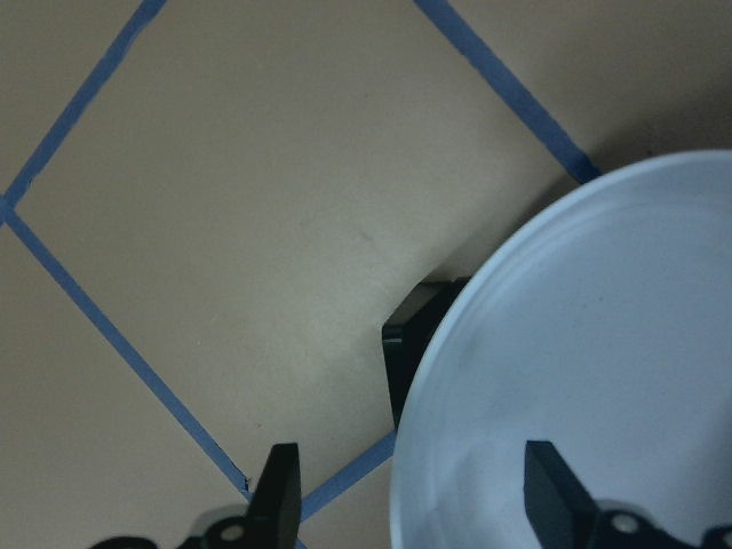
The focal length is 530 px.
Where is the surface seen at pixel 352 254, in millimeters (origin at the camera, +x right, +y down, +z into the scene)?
(-8, -10, 247)

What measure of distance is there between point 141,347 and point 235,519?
200 mm

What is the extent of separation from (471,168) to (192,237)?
0.140m

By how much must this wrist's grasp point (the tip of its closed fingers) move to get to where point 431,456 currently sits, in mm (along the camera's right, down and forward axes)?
(10, 7, 29)

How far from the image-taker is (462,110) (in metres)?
0.224

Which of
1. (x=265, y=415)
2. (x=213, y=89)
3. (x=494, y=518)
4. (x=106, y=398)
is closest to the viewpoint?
(x=494, y=518)

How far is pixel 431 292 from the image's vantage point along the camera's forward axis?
0.709 feet

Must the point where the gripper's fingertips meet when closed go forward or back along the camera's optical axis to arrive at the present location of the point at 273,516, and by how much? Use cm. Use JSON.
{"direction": "back", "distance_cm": 4.5}

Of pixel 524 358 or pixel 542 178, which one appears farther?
pixel 542 178

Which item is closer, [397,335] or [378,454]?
[397,335]

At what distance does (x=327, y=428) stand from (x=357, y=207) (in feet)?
0.368

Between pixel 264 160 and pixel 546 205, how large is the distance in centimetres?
12.8

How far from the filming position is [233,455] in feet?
0.932

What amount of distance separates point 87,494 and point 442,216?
10.41 inches

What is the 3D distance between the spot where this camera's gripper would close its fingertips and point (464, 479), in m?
0.046

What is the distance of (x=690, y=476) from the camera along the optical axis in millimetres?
198

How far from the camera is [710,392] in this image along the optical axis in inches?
7.65

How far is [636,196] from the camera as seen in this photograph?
0.560 feet

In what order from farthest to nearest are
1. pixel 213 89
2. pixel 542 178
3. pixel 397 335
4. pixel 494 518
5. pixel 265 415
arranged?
pixel 265 415 → pixel 213 89 → pixel 542 178 → pixel 494 518 → pixel 397 335

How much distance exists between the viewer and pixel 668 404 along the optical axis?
0.197 metres

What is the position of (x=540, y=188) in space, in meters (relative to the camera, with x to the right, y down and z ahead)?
(0.072, -0.037, 0.222)

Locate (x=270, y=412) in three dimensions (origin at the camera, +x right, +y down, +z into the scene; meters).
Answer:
(-0.051, 0.070, 0.274)

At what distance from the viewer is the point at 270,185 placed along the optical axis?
251mm

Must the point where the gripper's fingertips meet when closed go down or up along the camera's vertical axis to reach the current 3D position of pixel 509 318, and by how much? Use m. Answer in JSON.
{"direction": "up", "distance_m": 0.042}

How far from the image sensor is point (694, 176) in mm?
163

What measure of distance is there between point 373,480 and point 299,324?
0.289 ft
